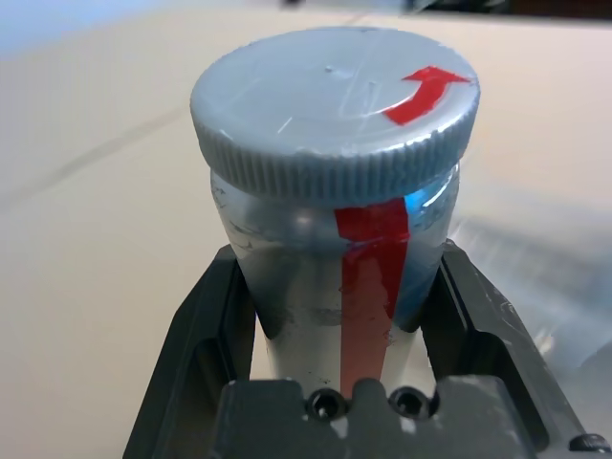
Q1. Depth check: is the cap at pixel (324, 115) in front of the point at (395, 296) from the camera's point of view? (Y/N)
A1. Y

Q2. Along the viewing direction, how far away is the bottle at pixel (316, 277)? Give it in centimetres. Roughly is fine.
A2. 7 centimetres, roughly.

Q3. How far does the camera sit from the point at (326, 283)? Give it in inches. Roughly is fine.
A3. I'd estimate 3 inches.

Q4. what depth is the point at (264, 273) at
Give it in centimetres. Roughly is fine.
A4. Close to 8 centimetres.

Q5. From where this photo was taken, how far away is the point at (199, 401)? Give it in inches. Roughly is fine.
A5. Roughly 3 inches from the viewpoint.

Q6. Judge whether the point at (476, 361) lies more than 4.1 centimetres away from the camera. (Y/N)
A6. Y

